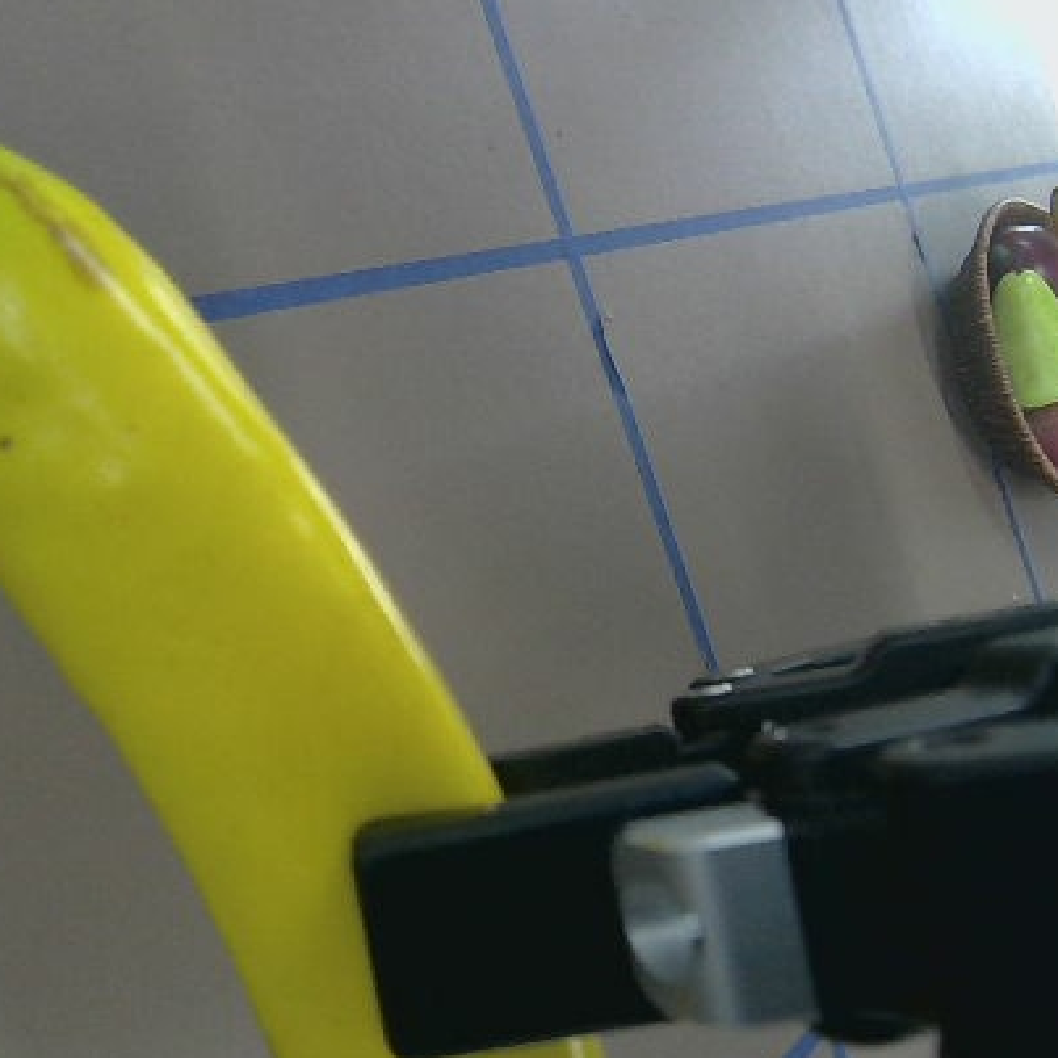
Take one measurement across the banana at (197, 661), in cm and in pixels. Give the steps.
True size ≈ 3.2 cm
Opposite edges: (99, 718), (368, 565)
Size in the image = √((368 − 99)² + (718 − 565)²) = 309 px
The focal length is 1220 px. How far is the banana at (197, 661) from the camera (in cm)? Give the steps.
Depth = focal length × true size ÷ size in the image = 1220 × 3.2 ÷ 309 = 12.6 cm
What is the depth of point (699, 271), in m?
0.662
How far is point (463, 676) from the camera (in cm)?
48.6
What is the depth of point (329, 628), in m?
0.123
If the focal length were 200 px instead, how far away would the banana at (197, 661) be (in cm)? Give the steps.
Depth = focal length × true size ÷ size in the image = 200 × 3.2 ÷ 309 = 2.1 cm
